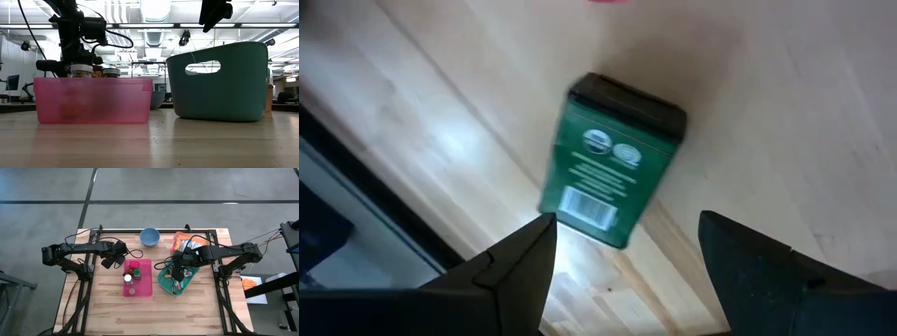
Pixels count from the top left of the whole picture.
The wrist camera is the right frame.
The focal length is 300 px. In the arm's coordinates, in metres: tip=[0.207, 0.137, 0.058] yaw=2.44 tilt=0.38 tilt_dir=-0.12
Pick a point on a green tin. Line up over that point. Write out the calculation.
Green tin: pixel (612, 159)
Going straight down, the gripper lands at: (649, 168)
Gap right in the image: about -0.018 m
Gap up in the image: about 0.001 m
Image right, in the arm's axes = (cos(yaw), sin(yaw)) = (cos(2.44), sin(2.44)) = (-0.764, 0.645)
Image up, in the arm's axes = (-sin(yaw), cos(yaw)) = (-0.645, -0.764)
Move = gap right * image right + gap up * image up = -0.018 * (-0.764, 0.645) + 0.001 * (-0.645, -0.764) = (0.013, -0.012) m
Target = tip + move = (0.207, 0.137) + (0.013, -0.012) = (0.220, 0.125) m
Length of the move = sqrt(0.013^2 + (-0.012)^2) = 0.018 m
Lined up before moving (within 0.02 m)? 0.018 < 0.02, so yes
